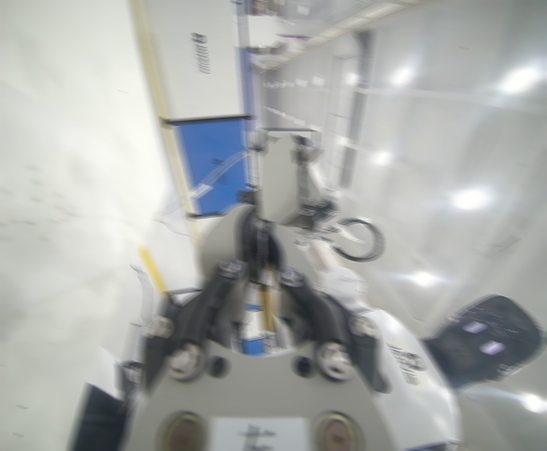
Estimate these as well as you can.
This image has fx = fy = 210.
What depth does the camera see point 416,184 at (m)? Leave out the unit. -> 3.73
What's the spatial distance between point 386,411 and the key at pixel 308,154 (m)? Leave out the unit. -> 0.44
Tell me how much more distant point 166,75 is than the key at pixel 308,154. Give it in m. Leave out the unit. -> 2.15
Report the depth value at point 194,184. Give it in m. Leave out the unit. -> 3.16
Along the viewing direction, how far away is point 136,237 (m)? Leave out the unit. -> 0.40
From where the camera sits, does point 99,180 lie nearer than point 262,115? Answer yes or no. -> yes
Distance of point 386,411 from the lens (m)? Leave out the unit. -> 0.31
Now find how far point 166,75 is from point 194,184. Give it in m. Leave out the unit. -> 1.42
